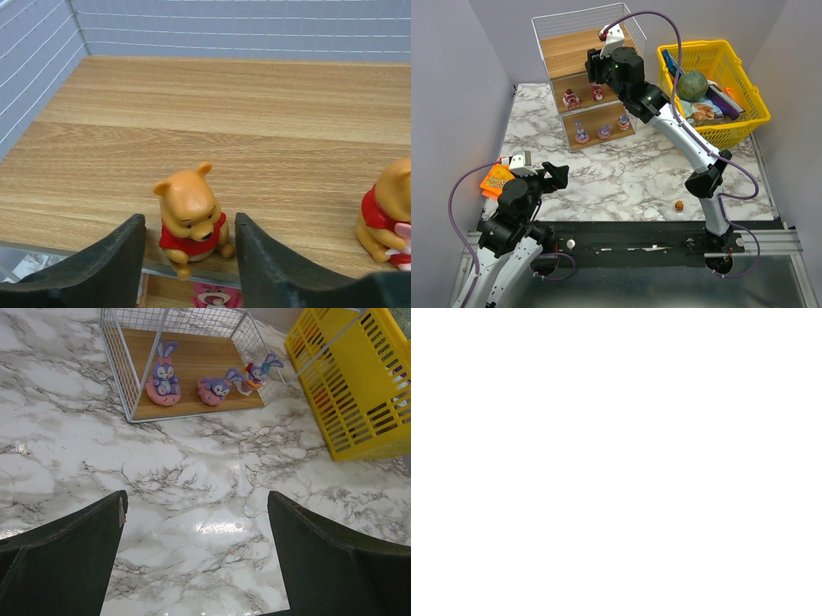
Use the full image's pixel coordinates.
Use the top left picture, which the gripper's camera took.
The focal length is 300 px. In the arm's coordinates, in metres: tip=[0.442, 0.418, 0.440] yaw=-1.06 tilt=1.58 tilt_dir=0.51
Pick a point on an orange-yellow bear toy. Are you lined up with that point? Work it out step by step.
Orange-yellow bear toy: at (191, 212)
Where the gripper would land if it went straight down: (208, 306)
Error right in the image ≈ 0.005 m (measured in the arm's xy plane; from this camera angle, the point appears left of the landing spot)
Error up in the image ≈ -0.020 m (measured in the arm's xy plane; from this camera angle, the point appears above the landing spot)
Image right, in the arm's axes = (cos(yaw), sin(yaw)) = (cos(-1.06), sin(-1.06)) = (0.489, -0.872)
Image up, in the arm's axes = (-sin(yaw), cos(yaw)) = (0.872, 0.489)
Move = error right · image right + error up · image up = 0.005 · (0.489, -0.872) + (-0.020) · (0.872, 0.489) = (-0.015, -0.014) m
Target = tip + move = (0.442, 0.418) + (-0.015, -0.014) = (0.427, 0.404) m
Distance to move = √((-0.015)² + (-0.014)²) = 0.021 m
Lined up (within 0.02 m)? 0.021 ≥ 0.02, so no
